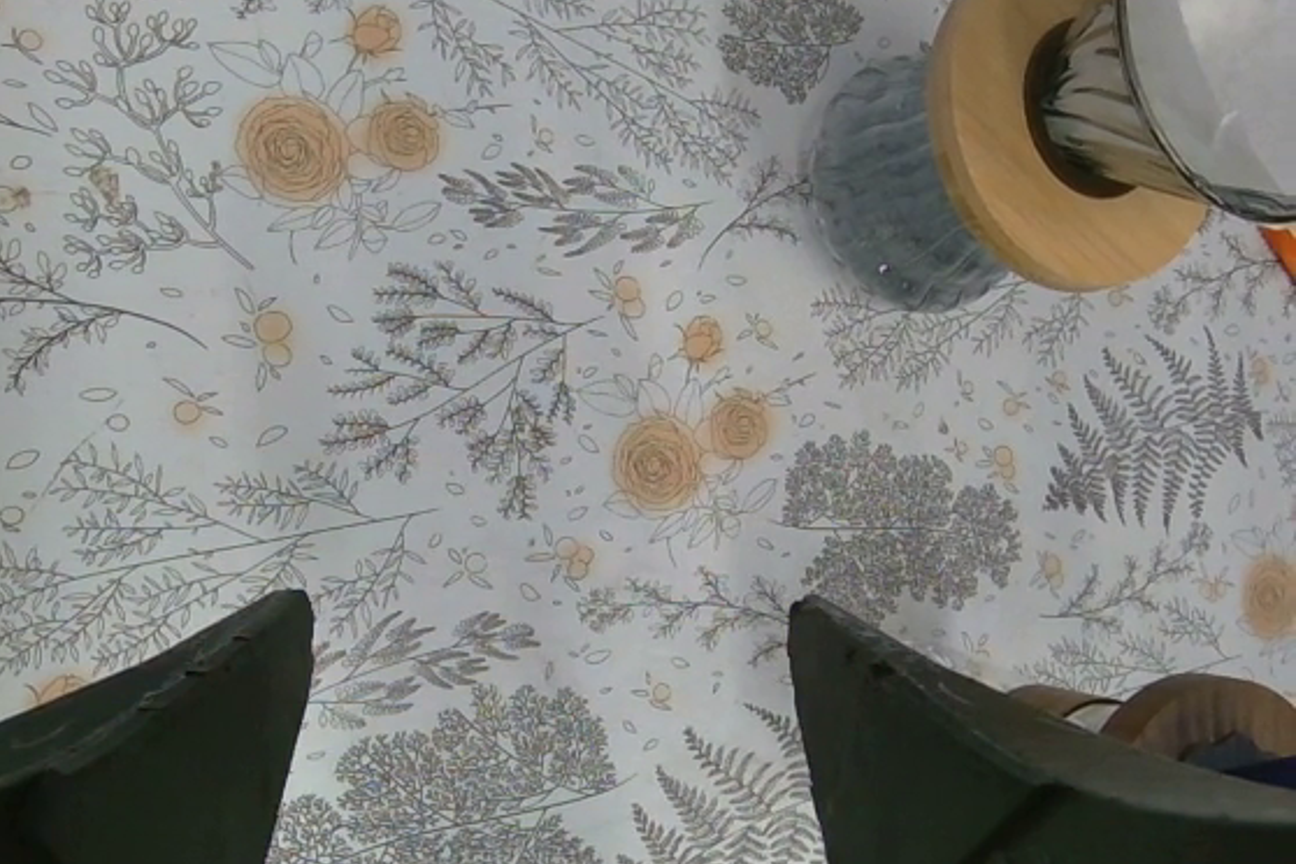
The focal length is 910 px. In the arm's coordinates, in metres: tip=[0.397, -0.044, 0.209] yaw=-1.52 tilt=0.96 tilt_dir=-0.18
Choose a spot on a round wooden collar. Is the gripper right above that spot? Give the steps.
Round wooden collar: at (1071, 240)
Where the gripper would land: (382, 578)
Gap right in the image ≈ 0.210 m
Gap up in the image ≈ 0.118 m
Image right, in the arm's axes = (cos(yaw), sin(yaw)) = (cos(-1.52), sin(-1.52)) = (0.051, -0.999)
Image up, in the arm's axes = (-sin(yaw), cos(yaw)) = (0.999, 0.051)
Move = gap right × image right + gap up × image up = 0.210 × (0.051, -0.999) + 0.118 × (0.999, 0.051) = (0.129, -0.204) m
Goal = tip + move = (0.397, -0.044) + (0.129, -0.204) = (0.526, -0.248) m
Length of the move = √(0.129² + (-0.204)²) = 0.241 m
Lined up (within 0.02 m)? 0.241 ≥ 0.02, so no
